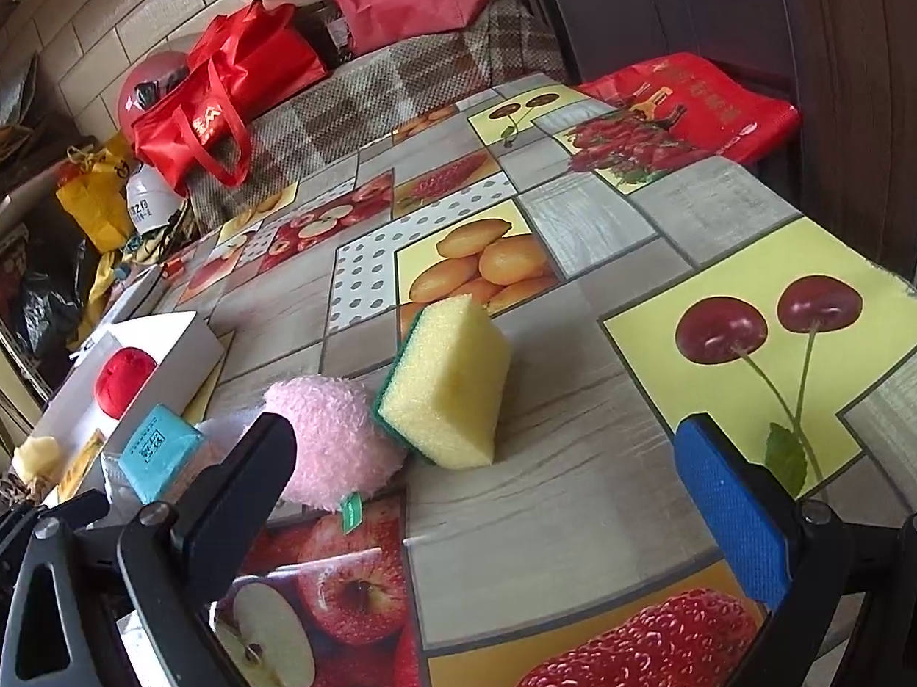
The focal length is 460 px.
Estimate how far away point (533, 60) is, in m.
0.675
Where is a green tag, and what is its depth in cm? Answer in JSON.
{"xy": [353, 508], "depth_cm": 15.5}
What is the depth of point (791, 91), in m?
0.436
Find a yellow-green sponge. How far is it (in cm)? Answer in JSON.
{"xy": [439, 398], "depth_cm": 15.1}
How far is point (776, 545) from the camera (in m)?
0.056
